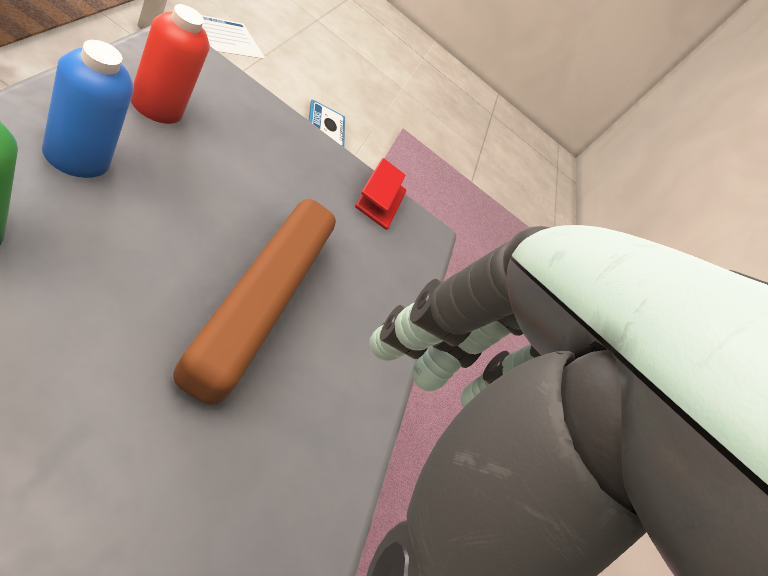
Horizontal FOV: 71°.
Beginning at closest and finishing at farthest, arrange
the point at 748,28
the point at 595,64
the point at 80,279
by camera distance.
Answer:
the point at 80,279 < the point at 748,28 < the point at 595,64

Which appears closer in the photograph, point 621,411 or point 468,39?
point 621,411

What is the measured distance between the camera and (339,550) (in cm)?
36.5

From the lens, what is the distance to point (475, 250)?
2.132 meters

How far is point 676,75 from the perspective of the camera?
293.3 centimetres

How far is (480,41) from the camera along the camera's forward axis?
3.202 m

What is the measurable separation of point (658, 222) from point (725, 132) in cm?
44.7

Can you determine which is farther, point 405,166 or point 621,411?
point 405,166

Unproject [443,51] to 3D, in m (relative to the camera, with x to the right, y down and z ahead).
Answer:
(0.356, -1.415, 3.243)

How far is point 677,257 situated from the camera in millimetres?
84

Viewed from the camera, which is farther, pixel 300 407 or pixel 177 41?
pixel 177 41

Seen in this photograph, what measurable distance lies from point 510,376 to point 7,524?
306mm

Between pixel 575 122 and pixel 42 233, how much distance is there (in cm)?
343.2

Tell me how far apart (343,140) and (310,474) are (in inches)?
70.95

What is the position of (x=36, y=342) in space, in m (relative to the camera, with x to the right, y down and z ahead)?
(-0.214, 0.034, 0.334)

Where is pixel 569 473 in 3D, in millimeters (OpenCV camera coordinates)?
(24, 24, 70)

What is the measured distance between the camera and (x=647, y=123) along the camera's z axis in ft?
9.443

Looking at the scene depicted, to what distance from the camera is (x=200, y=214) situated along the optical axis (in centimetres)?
46.5

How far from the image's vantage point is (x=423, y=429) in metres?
1.461

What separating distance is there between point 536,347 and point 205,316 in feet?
1.140

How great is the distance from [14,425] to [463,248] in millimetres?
1875

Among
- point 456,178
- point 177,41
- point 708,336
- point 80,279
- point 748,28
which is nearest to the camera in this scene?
point 708,336

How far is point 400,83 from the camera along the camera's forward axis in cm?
265.3
